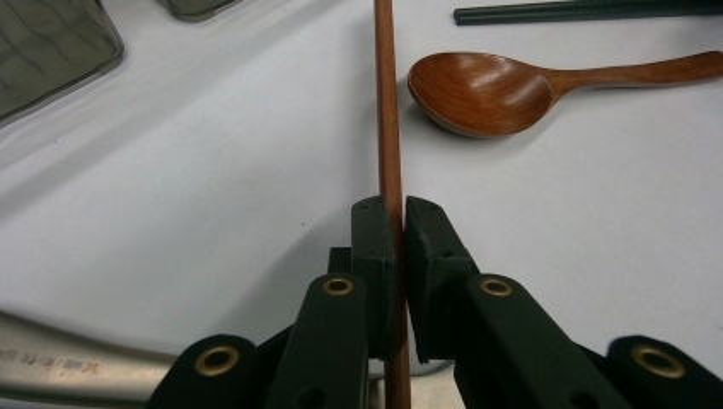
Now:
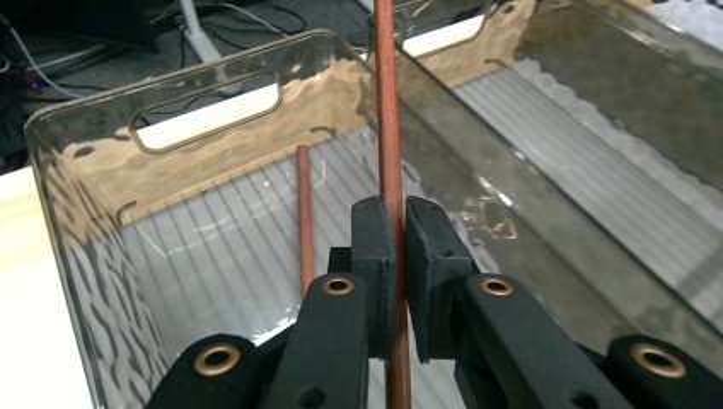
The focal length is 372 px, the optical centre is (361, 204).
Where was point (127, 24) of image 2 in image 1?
out of view
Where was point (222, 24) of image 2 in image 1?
out of view
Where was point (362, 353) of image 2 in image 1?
on the gripper
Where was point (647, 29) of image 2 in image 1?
out of view
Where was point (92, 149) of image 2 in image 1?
out of view
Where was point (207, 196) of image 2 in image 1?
out of view
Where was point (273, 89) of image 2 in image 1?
out of view
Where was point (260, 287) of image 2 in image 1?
out of view
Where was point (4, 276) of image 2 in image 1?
out of view
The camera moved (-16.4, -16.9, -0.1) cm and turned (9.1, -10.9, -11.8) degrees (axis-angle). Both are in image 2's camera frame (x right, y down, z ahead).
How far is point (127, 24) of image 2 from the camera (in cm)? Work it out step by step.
Match in image 1: out of view, so can't triangulate
Depth ≈ 111.6 cm
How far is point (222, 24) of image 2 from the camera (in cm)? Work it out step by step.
Match in image 1: out of view, so can't triangulate
Depth ≈ 145.6 cm
